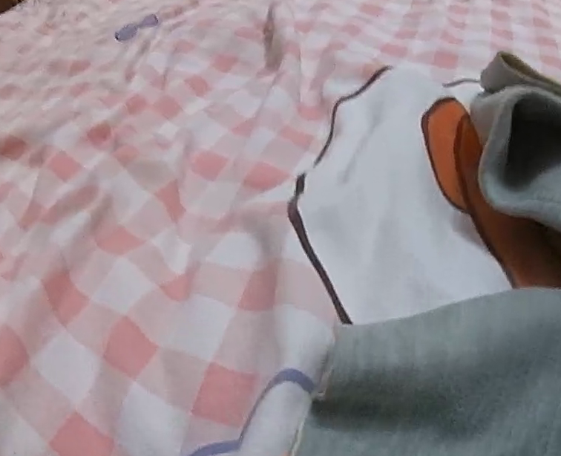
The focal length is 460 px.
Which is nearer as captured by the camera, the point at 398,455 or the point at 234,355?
the point at 398,455

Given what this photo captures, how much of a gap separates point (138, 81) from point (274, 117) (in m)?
0.128

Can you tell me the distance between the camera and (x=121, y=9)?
1.633 feet

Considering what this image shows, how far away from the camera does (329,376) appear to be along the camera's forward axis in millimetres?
93

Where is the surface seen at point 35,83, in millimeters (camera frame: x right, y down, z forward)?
(-212, -136, 341)

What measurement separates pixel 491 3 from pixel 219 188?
316 millimetres

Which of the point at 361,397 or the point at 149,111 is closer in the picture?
the point at 361,397

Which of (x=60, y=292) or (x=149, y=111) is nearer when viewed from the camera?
(x=60, y=292)

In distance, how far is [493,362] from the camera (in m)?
0.092

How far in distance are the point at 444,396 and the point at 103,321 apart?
0.331 feet

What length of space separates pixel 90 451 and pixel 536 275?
0.140 m

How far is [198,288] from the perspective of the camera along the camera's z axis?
141 millimetres

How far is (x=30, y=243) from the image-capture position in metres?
0.194

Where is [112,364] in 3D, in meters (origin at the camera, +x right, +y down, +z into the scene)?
(-0.048, 0.035, 0.118)

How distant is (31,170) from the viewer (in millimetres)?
246

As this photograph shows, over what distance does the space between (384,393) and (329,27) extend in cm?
29.3

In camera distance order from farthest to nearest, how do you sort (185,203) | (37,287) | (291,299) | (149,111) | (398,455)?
(149,111) → (185,203) → (37,287) → (291,299) → (398,455)

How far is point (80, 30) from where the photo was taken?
1.478 feet

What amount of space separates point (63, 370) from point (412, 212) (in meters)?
0.119

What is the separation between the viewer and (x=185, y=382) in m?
0.111

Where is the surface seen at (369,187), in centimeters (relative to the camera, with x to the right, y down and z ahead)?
(2.9, -1.4, 15.0)

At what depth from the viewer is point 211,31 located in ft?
1.080

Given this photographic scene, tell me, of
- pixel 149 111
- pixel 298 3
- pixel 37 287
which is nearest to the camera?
pixel 37 287
